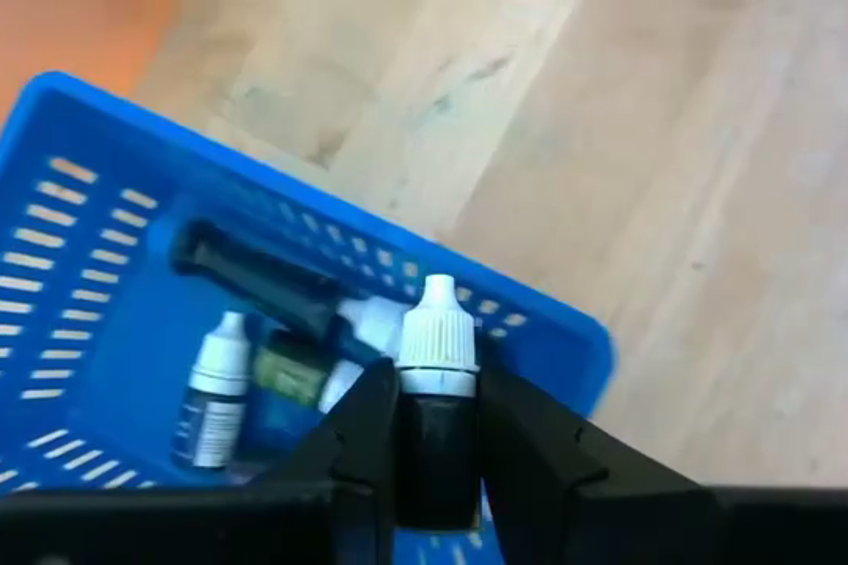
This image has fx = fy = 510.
Jaw opening for the white dropper cap at <438, 339>, in inches? Tell me briefly.
=> About 0.5in.
From the camera, how far is the white dropper cap at <438, 339>, in inches? Tell me briefly.
=> Approximately 3.8in.
